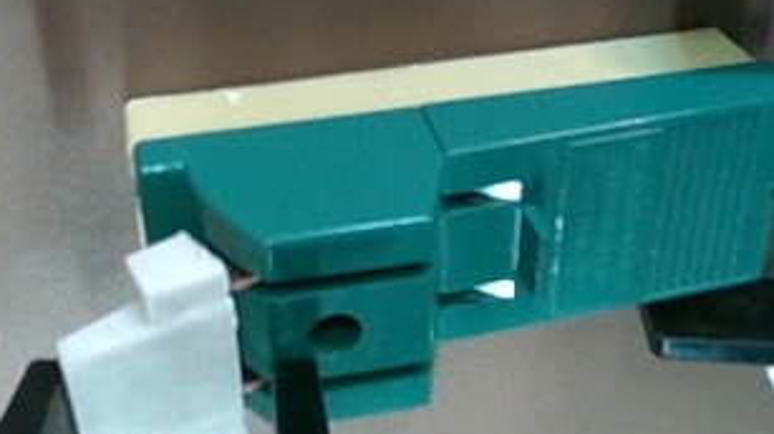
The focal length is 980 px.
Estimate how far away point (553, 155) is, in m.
0.165
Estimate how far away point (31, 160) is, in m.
0.186
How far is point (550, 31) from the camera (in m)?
0.190
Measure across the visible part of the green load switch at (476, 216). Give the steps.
Real size: about 5.1 cm
Edges: (457, 61), (490, 331)
Apparent size = sqrt((490 - 457)^2 + (331 - 61)^2) = 272 px
